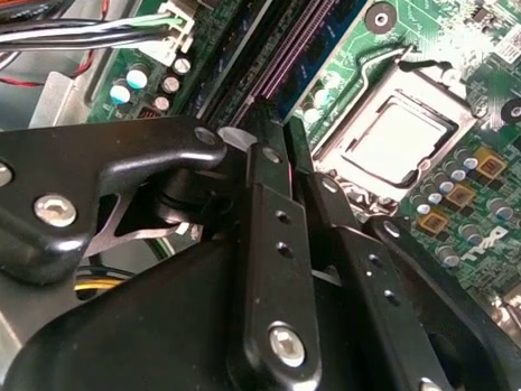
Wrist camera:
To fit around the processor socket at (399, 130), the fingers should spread 2.2 inches.
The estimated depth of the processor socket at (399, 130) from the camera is 7.3 inches.
